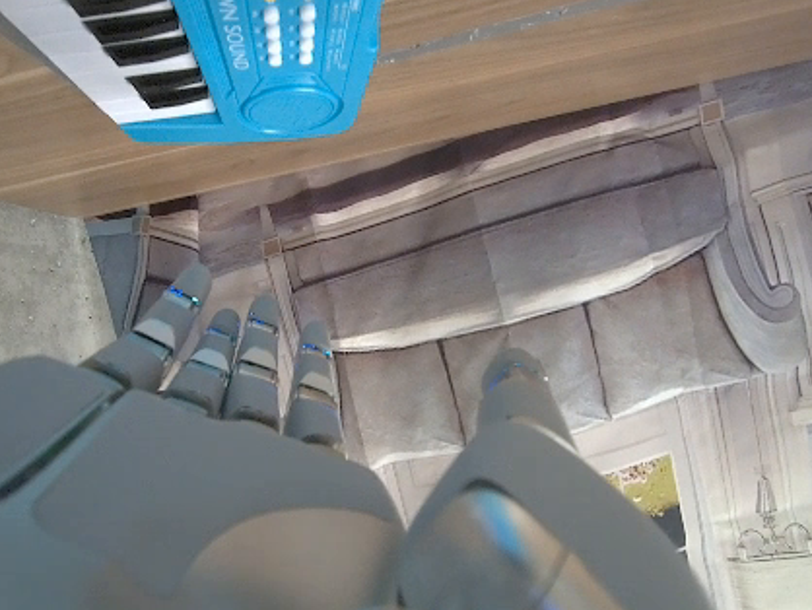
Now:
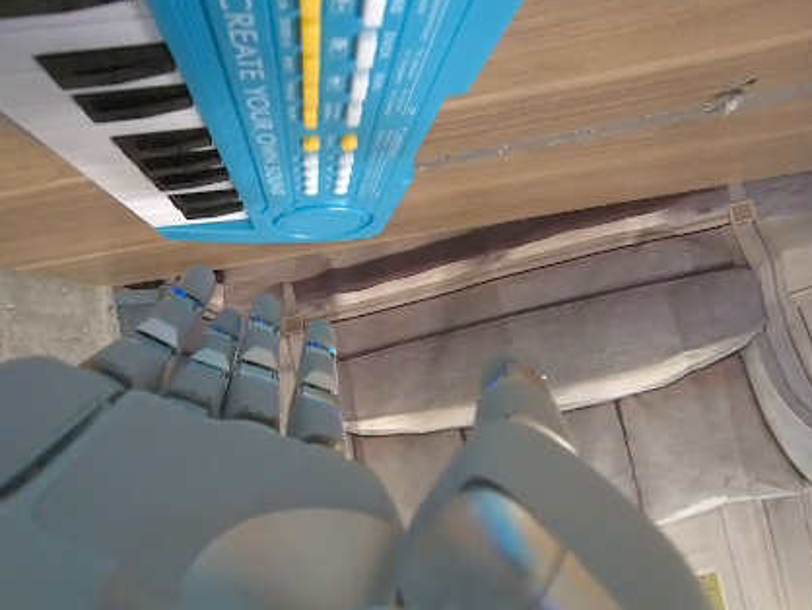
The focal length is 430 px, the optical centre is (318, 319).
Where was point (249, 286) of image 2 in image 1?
[225, 211]
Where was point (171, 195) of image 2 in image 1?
[131, 76]
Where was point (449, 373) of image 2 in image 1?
[427, 288]
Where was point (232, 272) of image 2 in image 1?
[205, 198]
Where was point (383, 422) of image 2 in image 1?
[364, 339]
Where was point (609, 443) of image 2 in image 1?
[576, 344]
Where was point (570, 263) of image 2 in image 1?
[543, 171]
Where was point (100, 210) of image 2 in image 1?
[60, 116]
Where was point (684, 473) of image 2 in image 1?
[645, 367]
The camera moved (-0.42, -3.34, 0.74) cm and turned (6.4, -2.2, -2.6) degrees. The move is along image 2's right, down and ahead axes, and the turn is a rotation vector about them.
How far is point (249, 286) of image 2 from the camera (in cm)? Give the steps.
Same point in image 1: (225, 211)
Lens distortion: small, but non-square pixels can throw off triangulation
Depth by eye ≈ 61.6 cm
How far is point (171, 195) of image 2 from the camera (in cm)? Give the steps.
Same point in image 1: (131, 76)
Lens distortion: small, but non-square pixels can throw off triangulation
Depth by eye ≈ 23.3 cm
